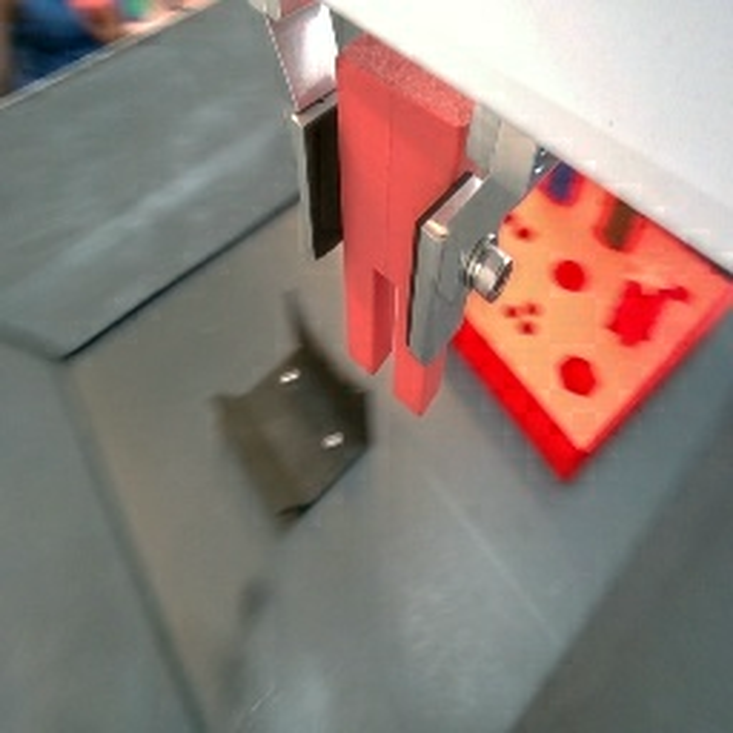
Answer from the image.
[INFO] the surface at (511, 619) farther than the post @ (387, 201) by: 236 millimeters
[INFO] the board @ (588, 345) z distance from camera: 419 millimeters
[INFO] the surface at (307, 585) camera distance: 388 millimeters
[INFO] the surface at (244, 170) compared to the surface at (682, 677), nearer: the surface at (682, 677)
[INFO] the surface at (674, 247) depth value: 469 millimeters
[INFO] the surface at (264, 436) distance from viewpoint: 444 millimeters
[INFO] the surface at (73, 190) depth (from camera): 509 millimeters
